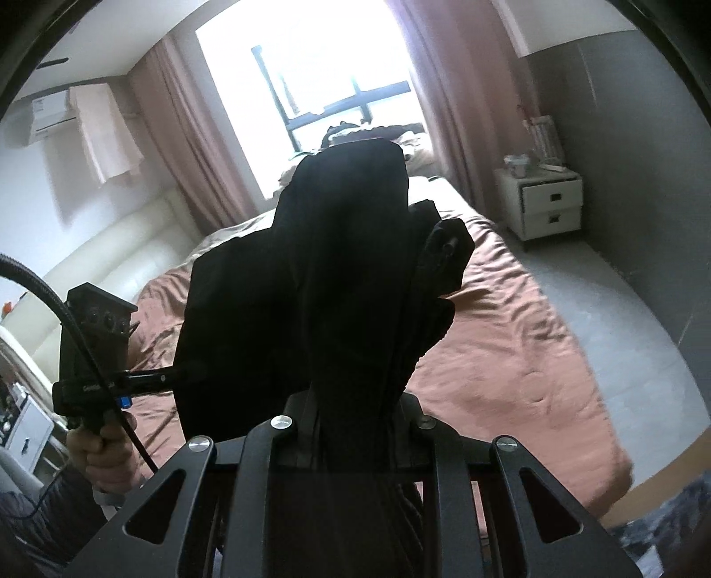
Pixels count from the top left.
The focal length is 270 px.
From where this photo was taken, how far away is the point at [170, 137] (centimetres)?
138.8 centimetres.
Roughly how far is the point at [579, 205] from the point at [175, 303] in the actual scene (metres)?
1.794 metres.
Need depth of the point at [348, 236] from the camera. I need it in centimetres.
10.1 centimetres.
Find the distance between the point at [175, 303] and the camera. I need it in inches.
31.1 inches.
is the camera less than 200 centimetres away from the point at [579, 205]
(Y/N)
Y.
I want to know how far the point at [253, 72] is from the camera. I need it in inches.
57.9 inches.
